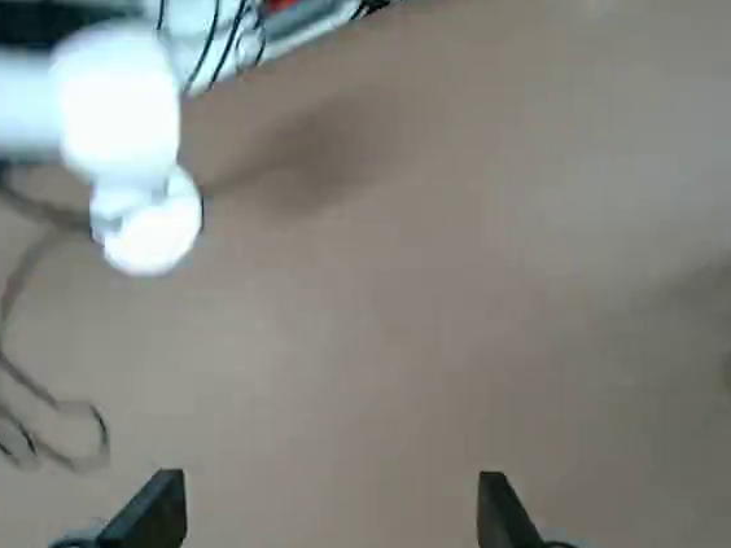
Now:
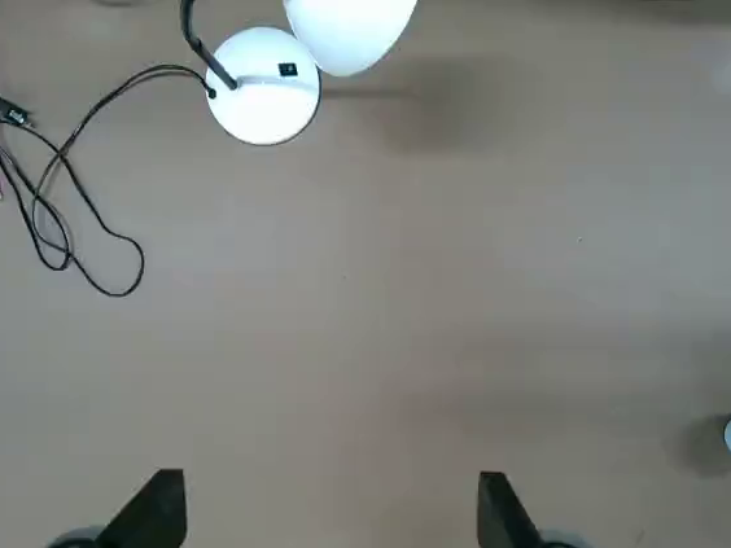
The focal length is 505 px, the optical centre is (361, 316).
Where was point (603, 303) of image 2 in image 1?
[562, 278]
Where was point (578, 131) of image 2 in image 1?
[464, 120]
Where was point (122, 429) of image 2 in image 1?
out of view
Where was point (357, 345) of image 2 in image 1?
[330, 415]
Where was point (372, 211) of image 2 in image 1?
[294, 279]
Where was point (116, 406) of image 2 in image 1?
out of view
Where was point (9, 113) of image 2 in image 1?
out of view
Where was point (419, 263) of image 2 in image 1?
[359, 311]
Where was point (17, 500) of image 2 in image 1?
out of view
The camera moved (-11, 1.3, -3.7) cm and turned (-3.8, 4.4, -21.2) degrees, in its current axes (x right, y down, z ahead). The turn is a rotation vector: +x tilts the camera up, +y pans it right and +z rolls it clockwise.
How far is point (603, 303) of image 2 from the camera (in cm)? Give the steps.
Same point in image 1: (562, 278)
Lens distortion: small
Corrected for the turn = (562, 278) rotated by (3.8, -4.4, 21.2) degrees = (526, 313)
Disparity in x = 526 − 603 = -77 px
Pixels from centre = 526 − 361 = 165 px
Depth = (focal length × move right − pixels from centre × move ahead) ÷ disparity = (505 × (-11) − 165 × (-3.7)) ÷ (-77) = (-5555 − (-610.5)) ÷ (-77) = -4944.5 ÷ (-77) = 64.2 cm
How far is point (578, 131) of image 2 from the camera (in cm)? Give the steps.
Same point in image 1: (464, 120)
Lens distortion: small
Corrected for the turn = (464, 120) rotated by (3.8, -4.4, 21.2) degrees = (497, 130)
Disparity in x = 497 − 578 = -81 px
Pixels from centre = 497 − 361 = 136 px
Depth = (focal length × move right − pixels from centre × move ahead) ÷ disparity = (505 × (-11) − 136 × (-3.7)) ÷ (-81) = (-5555 − (-503.2)) ÷ (-81) = -5051.8 ÷ (-81) = 62.4 cm
